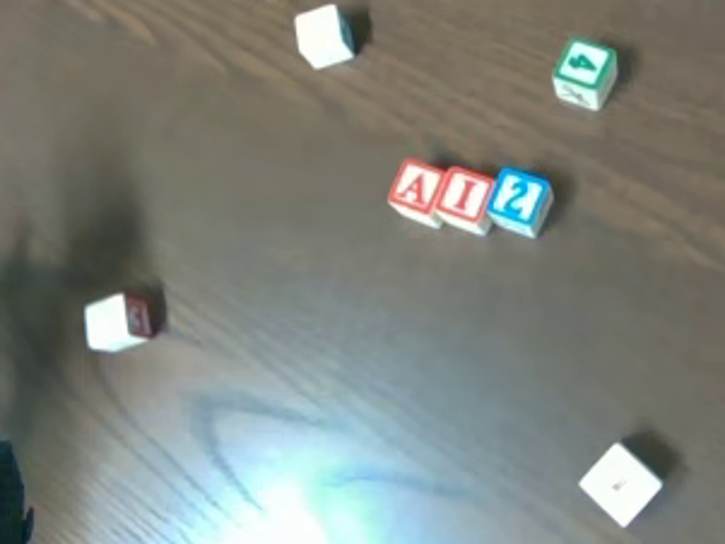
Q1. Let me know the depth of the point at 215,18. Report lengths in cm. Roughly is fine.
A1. 60 cm

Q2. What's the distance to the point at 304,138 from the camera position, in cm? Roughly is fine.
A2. 55 cm

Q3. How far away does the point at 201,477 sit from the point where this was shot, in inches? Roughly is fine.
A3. 21 in

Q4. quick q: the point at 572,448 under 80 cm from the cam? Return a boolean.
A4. true

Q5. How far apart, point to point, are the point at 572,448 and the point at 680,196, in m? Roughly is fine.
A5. 0.16 m

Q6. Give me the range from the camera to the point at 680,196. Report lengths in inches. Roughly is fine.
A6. 18 in

